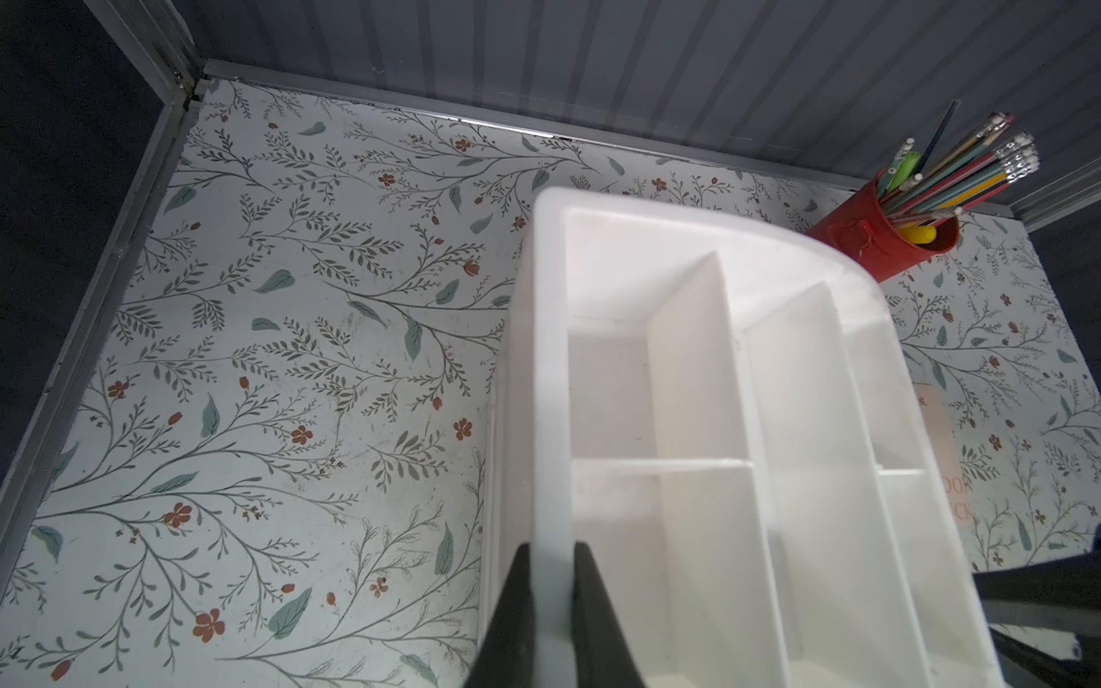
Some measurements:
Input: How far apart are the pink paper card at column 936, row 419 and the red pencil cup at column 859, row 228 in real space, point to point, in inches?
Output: 9.5
